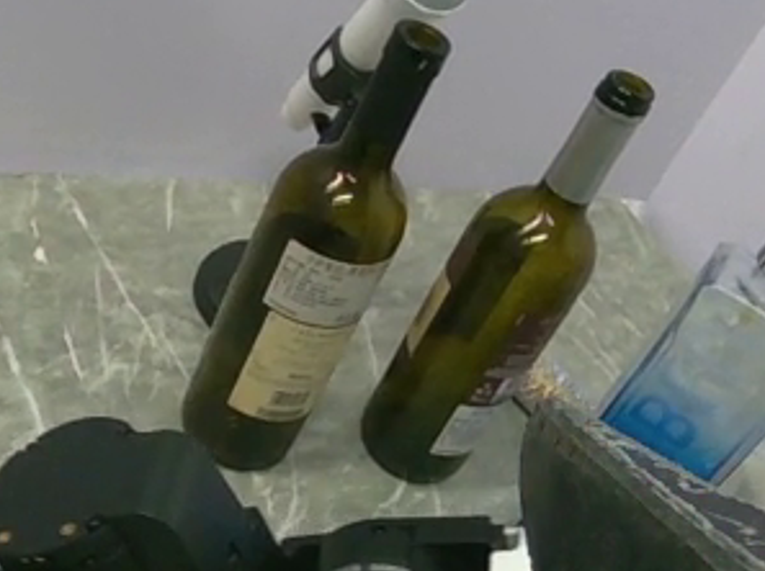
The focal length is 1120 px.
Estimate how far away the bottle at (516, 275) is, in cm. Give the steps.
Physical size ≈ 7.4 cm
Edges: (459, 237), (569, 310)
Size in the image = √((569 − 459)² + (310 − 237)²) = 132 px
Distance from the camera = focal length × physical size / size in the image = 1120 × 7.4 / 132 = 62.8 cm
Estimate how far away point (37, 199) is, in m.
0.819
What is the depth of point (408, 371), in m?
0.685
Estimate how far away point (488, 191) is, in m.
1.030
